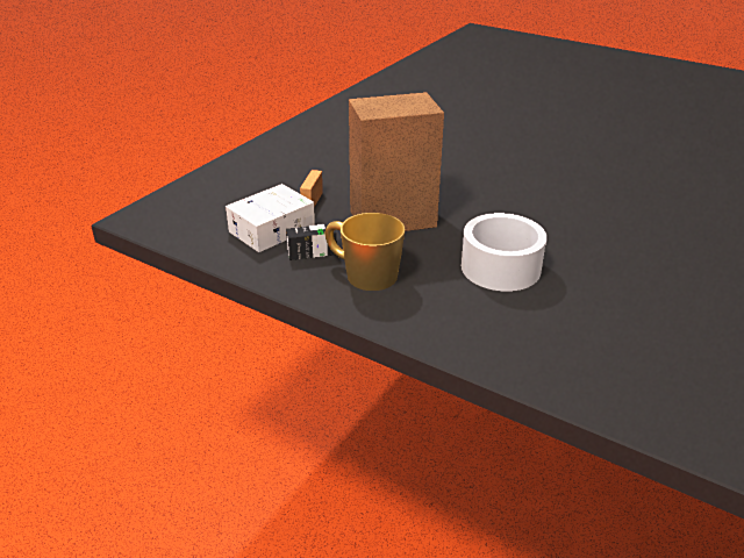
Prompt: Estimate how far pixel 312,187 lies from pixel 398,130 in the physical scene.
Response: Approx. 164mm

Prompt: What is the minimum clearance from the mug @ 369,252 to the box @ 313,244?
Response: Approx. 7mm

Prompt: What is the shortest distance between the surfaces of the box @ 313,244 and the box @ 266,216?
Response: Approx. 20mm

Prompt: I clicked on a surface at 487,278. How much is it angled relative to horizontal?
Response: Approx. 90 deg

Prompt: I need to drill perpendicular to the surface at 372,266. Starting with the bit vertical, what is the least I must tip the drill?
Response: Approx. 84 deg

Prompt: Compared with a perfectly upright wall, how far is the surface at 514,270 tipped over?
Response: Approx. 0 deg

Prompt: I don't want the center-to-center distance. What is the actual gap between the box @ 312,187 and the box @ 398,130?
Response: Approx. 50mm

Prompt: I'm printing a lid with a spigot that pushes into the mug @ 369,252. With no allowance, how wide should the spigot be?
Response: Approx. 69mm

